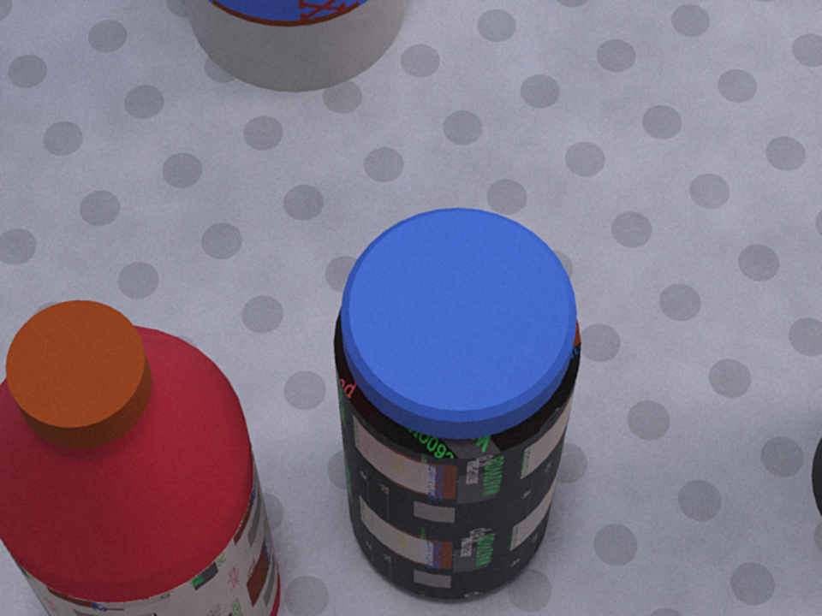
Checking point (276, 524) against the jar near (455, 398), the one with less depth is the jar near (455, 398).
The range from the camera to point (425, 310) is 446 millimeters.
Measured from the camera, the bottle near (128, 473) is 426 millimeters away.
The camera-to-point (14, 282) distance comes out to 611 millimeters.
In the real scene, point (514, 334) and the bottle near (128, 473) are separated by 95 millimeters, point to point.
